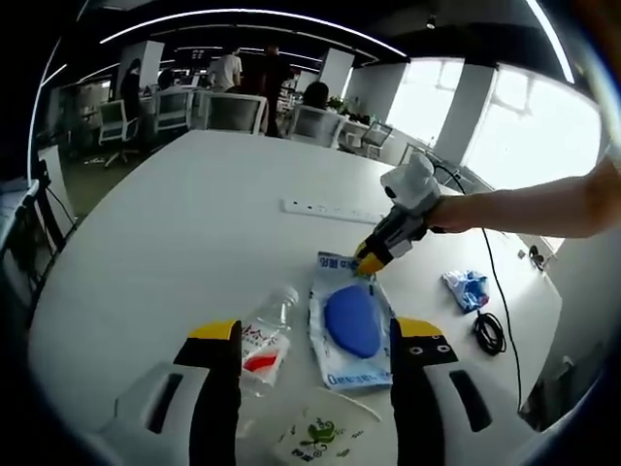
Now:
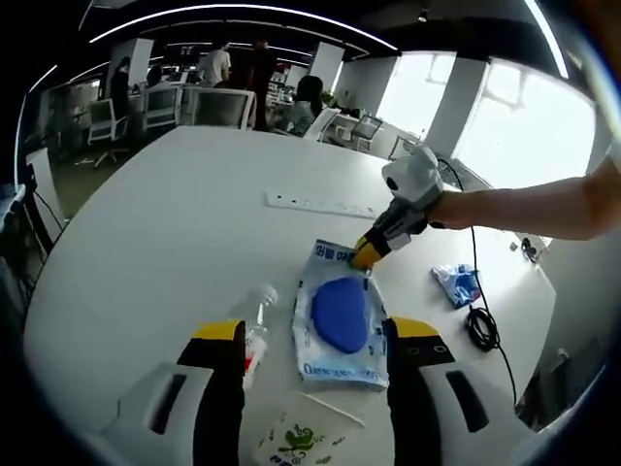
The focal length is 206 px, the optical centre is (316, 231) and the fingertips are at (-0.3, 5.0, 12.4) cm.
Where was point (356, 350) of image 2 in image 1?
[372, 354]
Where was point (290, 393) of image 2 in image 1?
[312, 389]
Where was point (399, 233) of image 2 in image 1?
[400, 240]
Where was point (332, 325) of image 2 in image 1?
[346, 332]
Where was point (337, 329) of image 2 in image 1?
[351, 336]
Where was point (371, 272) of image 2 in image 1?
[375, 277]
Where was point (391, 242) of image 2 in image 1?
[393, 249]
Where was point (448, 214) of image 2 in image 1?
[448, 218]
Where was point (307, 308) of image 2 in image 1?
[320, 318]
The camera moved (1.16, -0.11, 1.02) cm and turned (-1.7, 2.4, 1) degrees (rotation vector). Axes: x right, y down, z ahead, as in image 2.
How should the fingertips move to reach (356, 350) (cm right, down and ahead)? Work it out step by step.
Same point in image 1: (372, 354)
Lens distortion: too large to triangulate
Estimated depth ≈ 21.0 cm
Right of the camera ≈ 4.7 cm
Down from the camera ≈ 14.0 cm
From the fingertips = (right, down, depth) - fingertips = (4.7, 14.0, 21.0) - (-0.3, 5.0, 12.4) = (5.0, 9.0, 8.6) cm
Between the fingers? no
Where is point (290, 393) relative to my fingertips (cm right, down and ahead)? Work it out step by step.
Same point in image 1: (312, 389)
Lens distortion: too large to triangulate
Estimated depth ≈ 16.1 cm
Right of the camera ≈ -2.6 cm
Down from the camera ≈ 16.7 cm
From the fingertips = (right, down, depth) - fingertips = (-2.6, 16.7, 16.1) - (-0.3, 5.0, 12.4) = (-2.3, 11.7, 3.7) cm
Between the fingers? no
